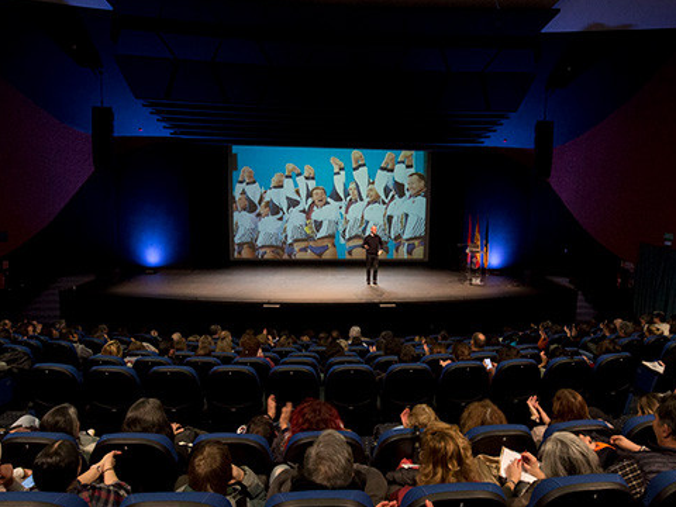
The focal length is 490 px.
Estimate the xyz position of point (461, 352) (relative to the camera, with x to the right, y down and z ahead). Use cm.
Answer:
(140, 112, 552)

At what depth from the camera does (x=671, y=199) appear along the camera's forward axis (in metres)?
11.0

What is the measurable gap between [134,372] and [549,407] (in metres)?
4.23

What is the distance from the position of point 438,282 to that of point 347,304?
3.93 meters

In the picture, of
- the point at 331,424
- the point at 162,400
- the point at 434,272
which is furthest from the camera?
the point at 434,272

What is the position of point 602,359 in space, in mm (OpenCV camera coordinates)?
(2766, 1112, 5024)

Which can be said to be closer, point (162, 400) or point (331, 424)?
point (331, 424)

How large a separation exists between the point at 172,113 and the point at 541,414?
433 inches

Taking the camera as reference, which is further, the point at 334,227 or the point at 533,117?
the point at 334,227

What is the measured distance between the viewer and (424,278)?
14.6m

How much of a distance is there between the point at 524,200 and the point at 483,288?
5365 millimetres

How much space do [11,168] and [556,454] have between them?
13211 millimetres

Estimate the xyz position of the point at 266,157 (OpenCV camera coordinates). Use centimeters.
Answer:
(-225, -310, 1600)

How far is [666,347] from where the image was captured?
6.07 meters

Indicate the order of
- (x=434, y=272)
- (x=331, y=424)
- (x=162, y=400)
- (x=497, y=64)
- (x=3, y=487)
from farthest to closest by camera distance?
(x=434, y=272), (x=497, y=64), (x=162, y=400), (x=331, y=424), (x=3, y=487)

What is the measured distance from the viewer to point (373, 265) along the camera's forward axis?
13227mm

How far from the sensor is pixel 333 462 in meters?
2.34

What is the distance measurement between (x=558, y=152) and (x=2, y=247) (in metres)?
16.1

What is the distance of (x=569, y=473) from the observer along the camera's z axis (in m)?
2.39

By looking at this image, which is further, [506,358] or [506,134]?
[506,134]

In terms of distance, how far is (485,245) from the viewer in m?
16.0

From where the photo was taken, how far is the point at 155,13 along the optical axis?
30.5 ft

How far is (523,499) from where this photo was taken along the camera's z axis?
2.30 m
